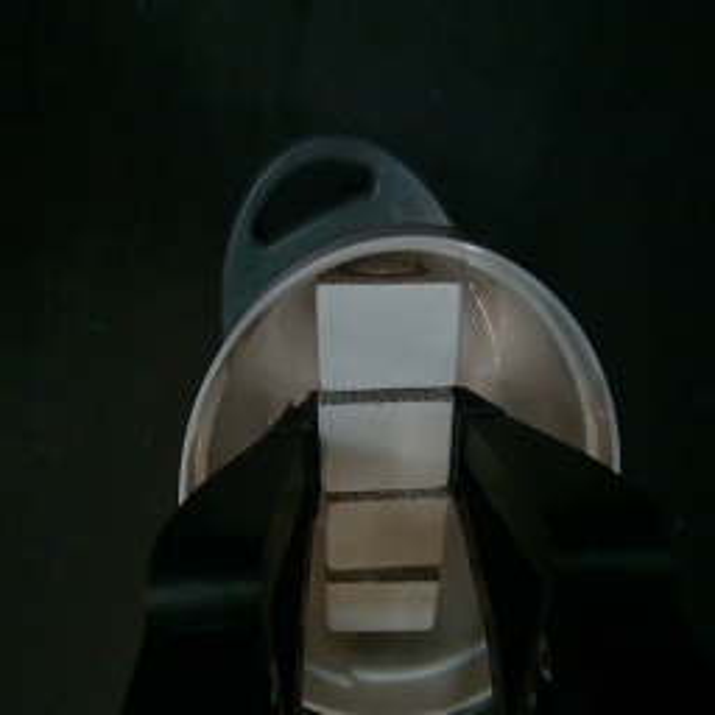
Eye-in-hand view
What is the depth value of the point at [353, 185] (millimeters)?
152

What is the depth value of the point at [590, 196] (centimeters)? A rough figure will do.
16

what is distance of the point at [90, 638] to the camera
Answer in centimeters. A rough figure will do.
20

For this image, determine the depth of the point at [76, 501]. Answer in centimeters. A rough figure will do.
19

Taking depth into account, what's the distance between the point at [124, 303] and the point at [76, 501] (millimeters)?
73

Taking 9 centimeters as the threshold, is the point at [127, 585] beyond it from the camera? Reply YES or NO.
YES

